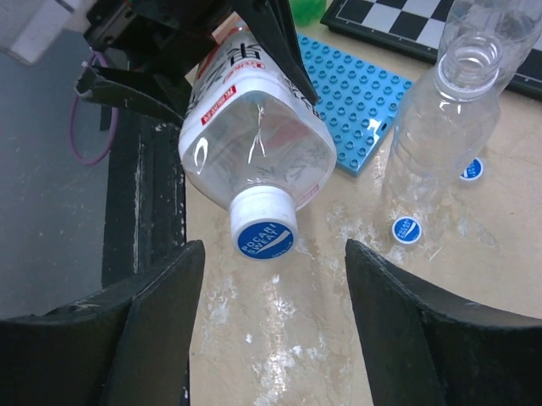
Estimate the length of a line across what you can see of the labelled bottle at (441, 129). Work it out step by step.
Actual span: about 6.2 cm
Endpoints: (400, 104), (478, 152)
Span in pixels = sqrt((478 - 400)^2 + (152 - 104)^2) = 92 px
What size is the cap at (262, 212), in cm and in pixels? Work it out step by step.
Actual span: about 3.4 cm
Endpoints: (260, 185), (266, 259)
Span in pixels = sqrt((266 - 260)^2 + (259 - 185)^2) = 74 px
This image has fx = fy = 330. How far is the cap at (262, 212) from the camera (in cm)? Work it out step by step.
Distance = focal length * actual span / span in pixels = 330 * 3.4 / 74 = 15.2 cm
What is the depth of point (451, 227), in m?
0.34
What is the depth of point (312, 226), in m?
0.38
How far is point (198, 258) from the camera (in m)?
0.14
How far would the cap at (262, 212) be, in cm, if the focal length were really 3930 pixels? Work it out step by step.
Distance = focal length * actual span / span in pixels = 3930 * 3.4 / 74 = 180.6 cm
